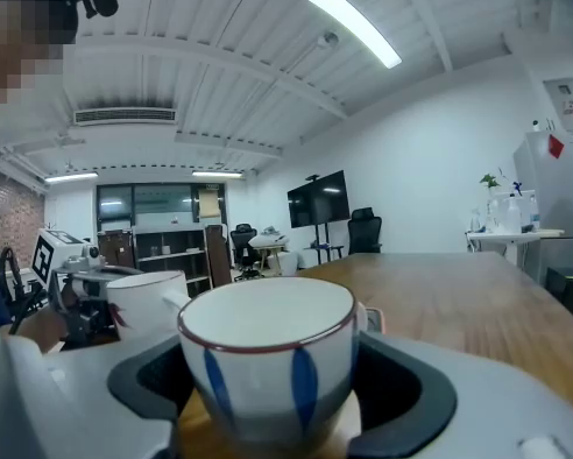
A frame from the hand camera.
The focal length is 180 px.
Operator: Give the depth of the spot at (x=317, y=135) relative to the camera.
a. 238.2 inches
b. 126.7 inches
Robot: b.
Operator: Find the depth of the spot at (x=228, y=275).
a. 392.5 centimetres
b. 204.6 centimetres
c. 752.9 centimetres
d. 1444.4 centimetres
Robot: b.
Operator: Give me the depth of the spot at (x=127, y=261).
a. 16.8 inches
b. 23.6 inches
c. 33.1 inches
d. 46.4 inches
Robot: d.
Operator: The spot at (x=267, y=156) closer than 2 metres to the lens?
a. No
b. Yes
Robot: a.
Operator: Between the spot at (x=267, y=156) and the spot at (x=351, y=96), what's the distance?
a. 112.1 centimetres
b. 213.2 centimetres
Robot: b.
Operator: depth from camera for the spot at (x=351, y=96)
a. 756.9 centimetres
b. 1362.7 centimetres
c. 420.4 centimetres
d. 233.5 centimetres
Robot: d.
